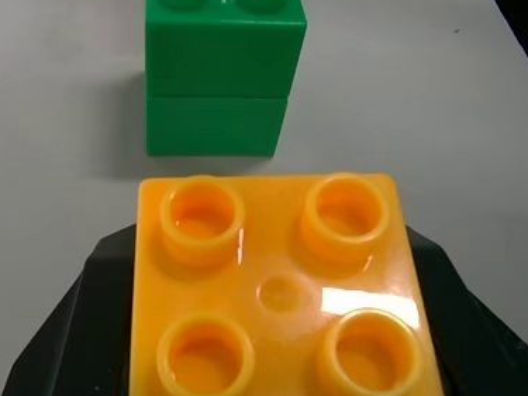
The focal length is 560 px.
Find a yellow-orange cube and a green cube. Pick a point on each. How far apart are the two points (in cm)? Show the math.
Yellow-orange cube: pixel (285, 361), depth: about 6.2 cm
Green cube: pixel (224, 16), depth: about 10.6 cm
Gap across the image: about 5.4 cm
Depth gap = 10.6 - 6.2 = 4.4 cm
Total distance = sqrt(gap across the image^2 + depth gap^2) = sqrt(5.4^2 + 4.4^2) = 7.0 cm
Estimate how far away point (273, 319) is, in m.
0.064
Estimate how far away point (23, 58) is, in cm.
14.7
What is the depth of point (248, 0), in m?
0.107
